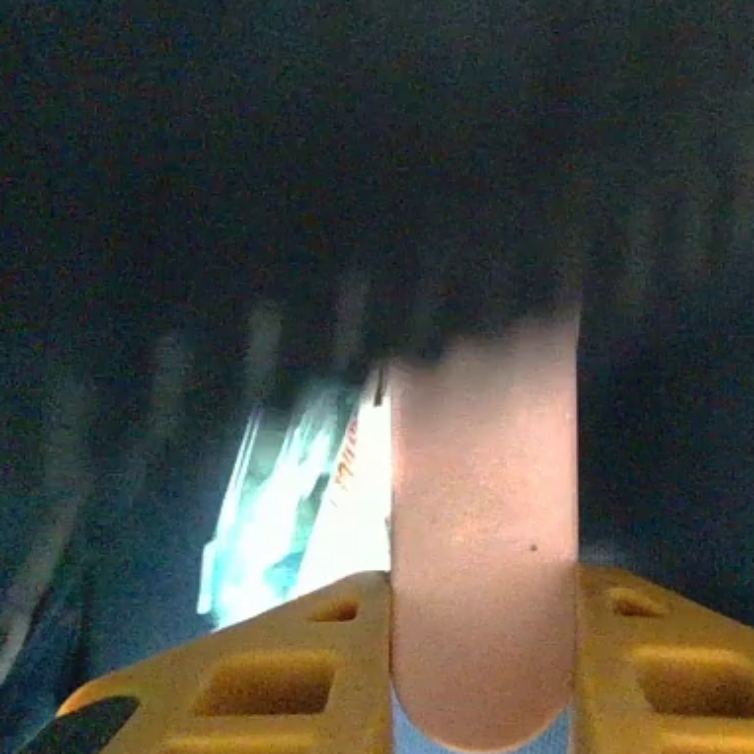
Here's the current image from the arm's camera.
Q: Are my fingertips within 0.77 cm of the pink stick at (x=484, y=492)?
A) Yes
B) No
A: B)
